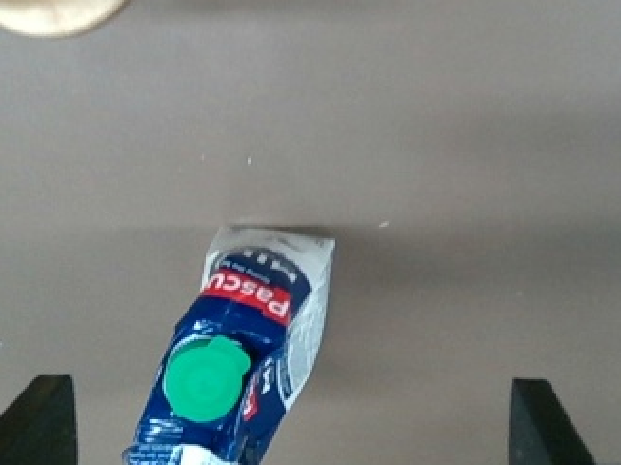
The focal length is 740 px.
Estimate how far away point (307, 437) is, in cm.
49.9
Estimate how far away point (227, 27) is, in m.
0.467
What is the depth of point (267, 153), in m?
0.476
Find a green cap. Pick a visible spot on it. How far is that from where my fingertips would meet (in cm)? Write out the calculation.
Where the fingertips would meet: at (293, 422), depth ~ 16.4 cm
Green cap: at (204, 374), depth ~ 29.4 cm
Forward = object depth - fingertip depth = 29.4 - 16.4 = 13.0 cm
Right of the fingertips ~ -4.3 cm
Down from the fingertips ~ 3.0 cm
Total distance = sqrt(forward**2 + right**2 + down**2) = sqrt(13.0**2 + (-4.3)**2 + 3.0**2) = 14.0 cm
